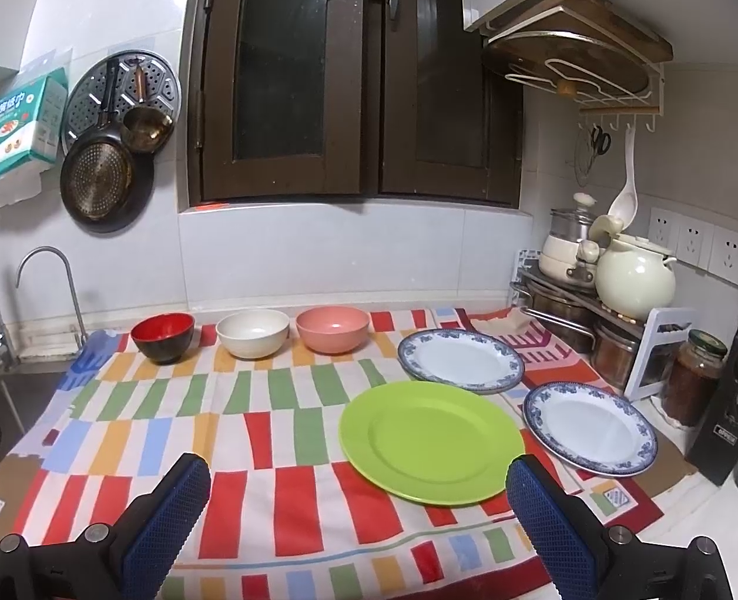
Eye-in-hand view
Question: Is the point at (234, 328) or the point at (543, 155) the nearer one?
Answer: point at (234, 328)

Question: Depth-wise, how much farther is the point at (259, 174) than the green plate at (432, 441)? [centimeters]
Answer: 26.6

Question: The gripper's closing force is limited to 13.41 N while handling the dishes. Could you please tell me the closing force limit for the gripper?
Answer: The closing force limit is 13.41 N.

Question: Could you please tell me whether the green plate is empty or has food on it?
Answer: It is empty.

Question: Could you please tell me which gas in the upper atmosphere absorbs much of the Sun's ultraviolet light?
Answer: Ozone absorbs much of the Sun's ultraviolet light.

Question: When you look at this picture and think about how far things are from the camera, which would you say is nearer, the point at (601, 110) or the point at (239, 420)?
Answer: point at (239, 420)

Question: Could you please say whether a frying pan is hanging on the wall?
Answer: Yes, it is.

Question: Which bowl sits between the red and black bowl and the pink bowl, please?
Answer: The white bowl.

